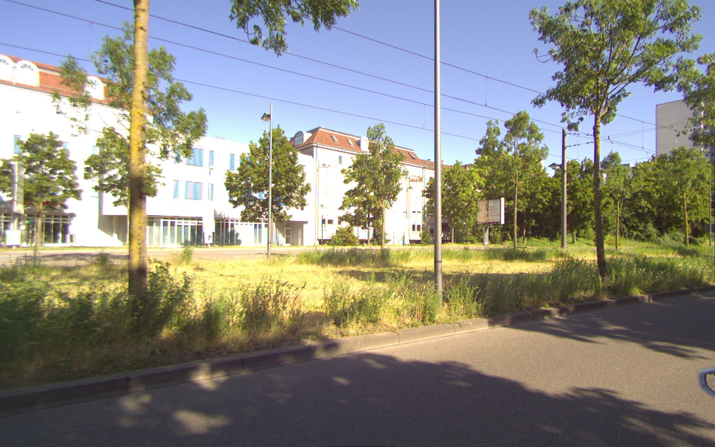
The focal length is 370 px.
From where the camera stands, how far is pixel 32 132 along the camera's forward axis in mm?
29558

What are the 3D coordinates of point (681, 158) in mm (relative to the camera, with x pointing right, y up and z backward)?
(26585, 5383, -30371)

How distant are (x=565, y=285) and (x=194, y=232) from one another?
121 feet

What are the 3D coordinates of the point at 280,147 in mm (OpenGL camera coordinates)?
(-6864, 6482, -31511)

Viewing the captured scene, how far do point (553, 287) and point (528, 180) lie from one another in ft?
148

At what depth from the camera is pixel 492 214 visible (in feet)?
138

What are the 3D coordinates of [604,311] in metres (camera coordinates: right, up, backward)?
(4.54, -1.52, -6.82)

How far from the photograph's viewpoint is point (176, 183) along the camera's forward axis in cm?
3614

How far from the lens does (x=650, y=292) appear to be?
846cm

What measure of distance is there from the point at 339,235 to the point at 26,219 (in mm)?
31366

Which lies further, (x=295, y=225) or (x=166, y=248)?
(x=295, y=225)

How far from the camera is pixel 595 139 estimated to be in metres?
9.55

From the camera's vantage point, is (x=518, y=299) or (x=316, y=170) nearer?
(x=518, y=299)

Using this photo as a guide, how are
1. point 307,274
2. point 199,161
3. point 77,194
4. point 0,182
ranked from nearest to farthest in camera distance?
point 307,274 → point 0,182 → point 77,194 → point 199,161

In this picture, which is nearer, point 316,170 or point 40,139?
point 40,139

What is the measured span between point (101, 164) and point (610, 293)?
31639 mm

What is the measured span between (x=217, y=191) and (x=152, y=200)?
6.20m

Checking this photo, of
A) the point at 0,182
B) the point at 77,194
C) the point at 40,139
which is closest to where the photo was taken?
the point at 0,182

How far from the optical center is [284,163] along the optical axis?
30291mm

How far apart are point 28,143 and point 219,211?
15.8 metres

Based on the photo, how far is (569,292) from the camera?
24.1 ft

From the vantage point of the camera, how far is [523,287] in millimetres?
6764

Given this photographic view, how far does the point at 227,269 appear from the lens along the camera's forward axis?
39.1ft
